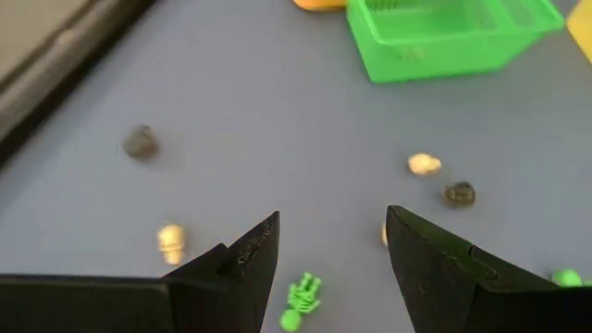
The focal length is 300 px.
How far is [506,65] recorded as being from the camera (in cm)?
28.1

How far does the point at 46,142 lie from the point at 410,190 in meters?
0.281

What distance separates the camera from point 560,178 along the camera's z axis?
23.0 cm

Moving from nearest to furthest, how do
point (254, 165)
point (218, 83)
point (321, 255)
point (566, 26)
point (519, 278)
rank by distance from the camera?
point (519, 278), point (321, 255), point (254, 165), point (218, 83), point (566, 26)

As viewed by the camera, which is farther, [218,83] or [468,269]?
[218,83]

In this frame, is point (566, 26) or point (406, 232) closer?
point (406, 232)

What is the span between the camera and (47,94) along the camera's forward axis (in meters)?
0.236

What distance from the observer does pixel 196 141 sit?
0.771ft

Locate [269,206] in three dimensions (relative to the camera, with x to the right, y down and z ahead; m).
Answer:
(-0.021, 0.026, 0.214)

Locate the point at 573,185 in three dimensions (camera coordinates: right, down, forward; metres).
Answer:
(0.212, 0.012, 0.228)

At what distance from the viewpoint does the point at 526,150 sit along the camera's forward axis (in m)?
0.241

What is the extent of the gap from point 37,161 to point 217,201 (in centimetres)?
14.2

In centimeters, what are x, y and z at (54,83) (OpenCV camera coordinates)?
(-19.8, -7.0, 24.0)

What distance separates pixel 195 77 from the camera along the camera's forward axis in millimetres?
263

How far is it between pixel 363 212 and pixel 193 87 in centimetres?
17.6

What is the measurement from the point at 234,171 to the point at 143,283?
0.191 metres

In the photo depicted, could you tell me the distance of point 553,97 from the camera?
26.5 cm

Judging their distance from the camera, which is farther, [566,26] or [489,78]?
[566,26]

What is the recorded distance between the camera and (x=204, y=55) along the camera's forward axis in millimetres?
274

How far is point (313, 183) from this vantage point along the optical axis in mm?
222

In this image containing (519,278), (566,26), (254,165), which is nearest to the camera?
(519,278)

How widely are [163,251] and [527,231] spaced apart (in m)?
0.253

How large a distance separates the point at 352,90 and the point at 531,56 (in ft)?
0.605
